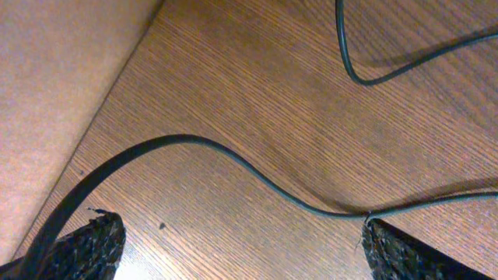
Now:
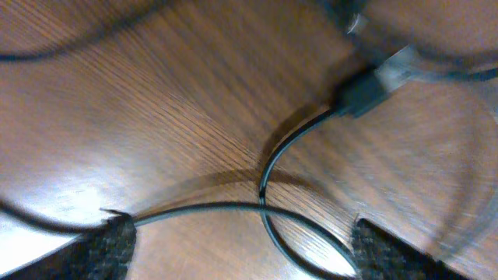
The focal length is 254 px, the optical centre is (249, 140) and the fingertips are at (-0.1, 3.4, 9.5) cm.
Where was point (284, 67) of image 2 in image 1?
out of view
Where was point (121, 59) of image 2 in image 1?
[409, 87]
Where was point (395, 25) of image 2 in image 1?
out of view
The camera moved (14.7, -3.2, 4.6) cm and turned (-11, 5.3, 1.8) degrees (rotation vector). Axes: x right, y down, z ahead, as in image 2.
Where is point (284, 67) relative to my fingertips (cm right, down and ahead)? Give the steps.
Same point in image 1: out of view, so can't triangulate
Depth by eye ≈ 10.9 cm
Right of the camera = (x - centre x) * depth / focal length = (284 - 249) * 10.9 / 254 = 1.5 cm
Down from the camera = (y - centre y) * depth / focal length = (67 - 140) * 10.9 / 254 = -3.1 cm
From the fingertips = (right, down, depth) - fingertips = (1.5, -3.1, 10.9) - (-0.1, 3.4, 9.5) = (1.6, -6.5, 1.4) cm
If I closed now, would that point be between the fingertips? no
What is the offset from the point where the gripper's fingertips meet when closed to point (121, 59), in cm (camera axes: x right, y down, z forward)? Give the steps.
Same point in image 1: (409, 87)
Lens distortion: small
With the camera's turn undone = (409, 87) rotated by (11, -5.3, -1.8) degrees = (384, 33)
Parallax in x = 384 - 121 = 263 px
Pixels from centre = 384 - 249 = 135 px
Depth = (focal length * move right - pixels from centre * move ahead) / parallax = (254 * 14.7 - 135 * 4.6) / 263 = (3733.8 - 621) / 263 = 3112.8 / 263 = 11.8 cm
Right of the camera = (x - centre x) * depth / focal length = (121 - 249) * 11.8 / 254 = -5.9 cm
Down from the camera = (y - centre y) * depth / focal length = (59 - 140) * 11.8 / 254 = -3.8 cm
From the fingertips = (right, down, depth) - fingertips = (-5.9, -3.8, 11.8) - (-0.1, 3.4, 9.5) = (-5.8, -7.2, 2.3) cm
If I closed now, would that point be between the fingertips? no
